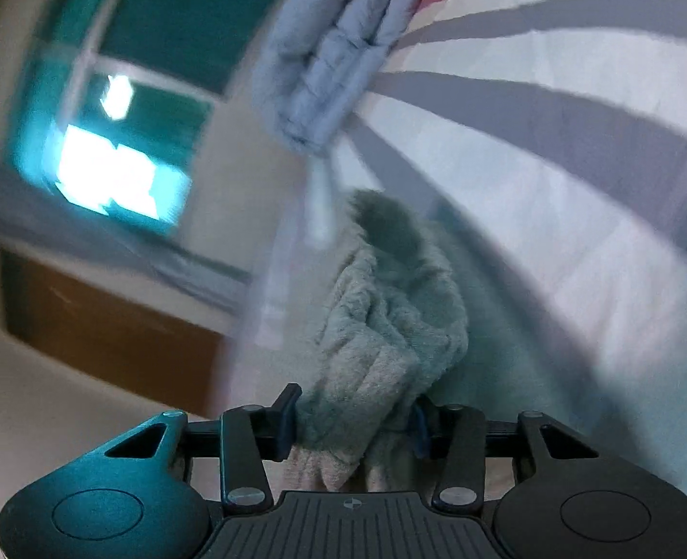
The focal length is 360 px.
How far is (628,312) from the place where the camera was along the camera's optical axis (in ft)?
0.34

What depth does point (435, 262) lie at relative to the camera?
0.15 metres

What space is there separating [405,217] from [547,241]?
73 mm

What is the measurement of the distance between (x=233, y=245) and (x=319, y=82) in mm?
1247

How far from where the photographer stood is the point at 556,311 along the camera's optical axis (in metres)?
0.14

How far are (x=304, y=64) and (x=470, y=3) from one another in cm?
44.2

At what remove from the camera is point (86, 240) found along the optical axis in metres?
1.51

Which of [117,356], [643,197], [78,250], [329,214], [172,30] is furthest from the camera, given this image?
[117,356]

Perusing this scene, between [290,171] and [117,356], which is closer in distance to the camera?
[290,171]

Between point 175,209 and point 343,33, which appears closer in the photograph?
point 343,33

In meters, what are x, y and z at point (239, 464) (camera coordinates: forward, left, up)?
(0.065, 0.021, -0.038)

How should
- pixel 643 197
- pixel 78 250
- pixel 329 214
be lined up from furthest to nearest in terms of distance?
pixel 78 250 > pixel 329 214 > pixel 643 197

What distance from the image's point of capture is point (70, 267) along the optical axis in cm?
165.2

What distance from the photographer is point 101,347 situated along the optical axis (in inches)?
76.09

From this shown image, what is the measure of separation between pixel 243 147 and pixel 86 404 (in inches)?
77.99

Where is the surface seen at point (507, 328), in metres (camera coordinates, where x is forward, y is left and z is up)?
(0.163, -0.080, -0.023)

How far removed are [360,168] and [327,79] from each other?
1.110ft

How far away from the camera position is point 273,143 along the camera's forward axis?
1.58m

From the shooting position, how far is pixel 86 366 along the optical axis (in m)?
1.99

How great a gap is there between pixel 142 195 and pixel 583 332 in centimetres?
198.6

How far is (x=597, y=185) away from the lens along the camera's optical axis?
13.4 cm

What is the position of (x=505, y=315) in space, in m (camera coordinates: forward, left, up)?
(0.168, -0.081, -0.017)

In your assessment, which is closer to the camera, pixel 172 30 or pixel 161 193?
pixel 172 30
